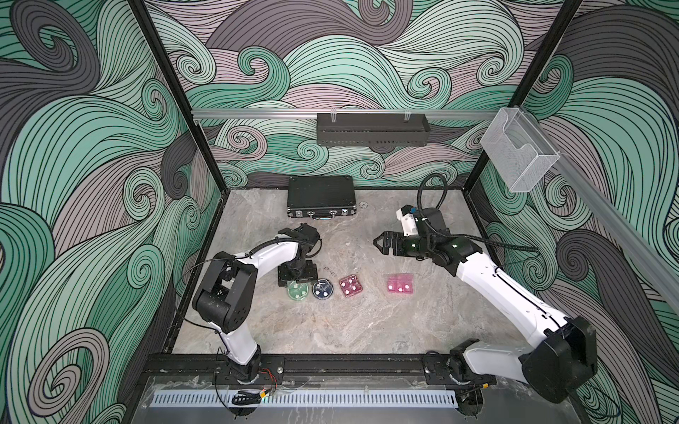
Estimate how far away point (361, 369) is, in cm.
76.0
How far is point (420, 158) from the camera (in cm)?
116.1
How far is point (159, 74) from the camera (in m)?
0.83
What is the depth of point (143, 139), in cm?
76.0
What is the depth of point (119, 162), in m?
0.68
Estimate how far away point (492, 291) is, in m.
0.49
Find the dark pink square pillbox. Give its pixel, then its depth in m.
(350, 285), 0.908 m
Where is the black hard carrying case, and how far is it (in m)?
(326, 198), 1.131 m
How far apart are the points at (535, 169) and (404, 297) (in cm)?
56.6
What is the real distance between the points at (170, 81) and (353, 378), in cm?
110.6
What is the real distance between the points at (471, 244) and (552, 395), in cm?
27.5
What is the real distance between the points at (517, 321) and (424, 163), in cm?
84.1
